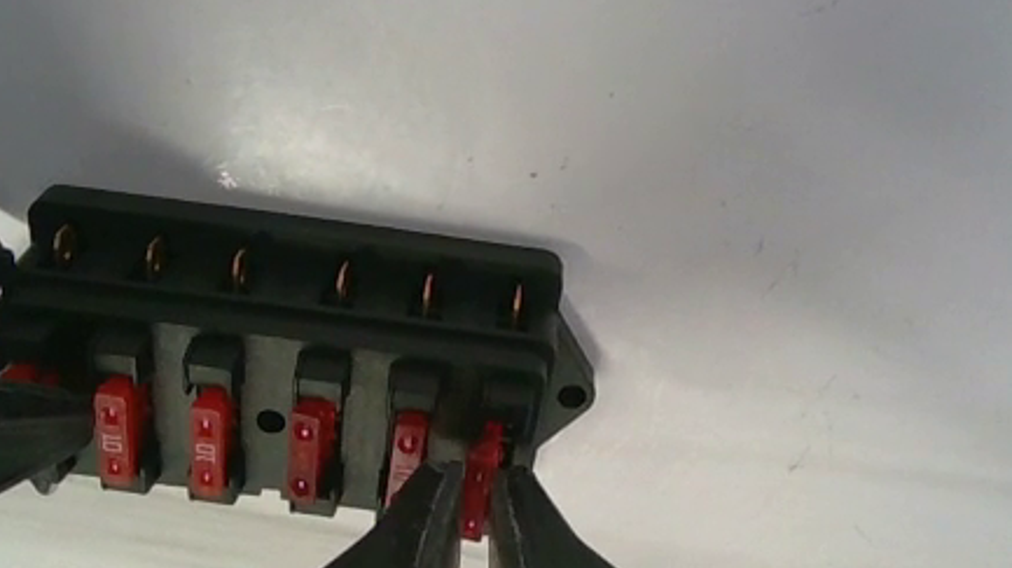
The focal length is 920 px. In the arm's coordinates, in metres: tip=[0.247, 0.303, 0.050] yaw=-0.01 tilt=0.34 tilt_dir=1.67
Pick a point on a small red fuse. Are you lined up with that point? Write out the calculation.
Small red fuse: pixel (314, 417)
Where the gripper would land: (458, 458)
Error right in the image ≈ -0.022 m
Error up in the image ≈ 0.011 m
Image right, in the arm's axes = (cos(yaw), sin(yaw)) = (cos(-0.01), sin(-0.01)) = (1.000, -0.010)
Image up, in the arm's axes = (-sin(yaw), cos(yaw)) = (0.010, 1.000)
Move = error right · image right + error up · image up = -0.022 · (1.000, -0.010) + 0.011 · (0.010, 1.000) = (-0.022, 0.011) m
New position = tip + move = (0.247, 0.303) + (-0.022, 0.011) = (0.225, 0.314) m
Length of the move = √((-0.022)² + 0.011²) = 0.025 m
Lined up (within 0.02 m)? 0.025 ≥ 0.02, so no
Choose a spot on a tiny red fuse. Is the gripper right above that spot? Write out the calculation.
Tiny red fuse: pixel (122, 405)
Where the gripper would land: (458, 458)
Error right in the image ≈ -0.052 m
Error up in the image ≈ 0.013 m
Image right, in the arm's axes = (cos(yaw), sin(yaw)) = (cos(-0.01), sin(-0.01)) = (1.000, -0.010)
Image up, in the arm's axes = (-sin(yaw), cos(yaw)) = (0.010, 1.000)
Move = error right · image right + error up · image up = -0.052 · (1.000, -0.010) + 0.013 · (0.010, 1.000) = (-0.052, 0.014) m
New position = tip + move = (0.247, 0.303) + (-0.052, 0.014) = (0.195, 0.317) m
Length of the move = √((-0.052)² + 0.014²) = 0.054 m
Lined up (within 0.02 m)? 0.054 ≥ 0.02, so no
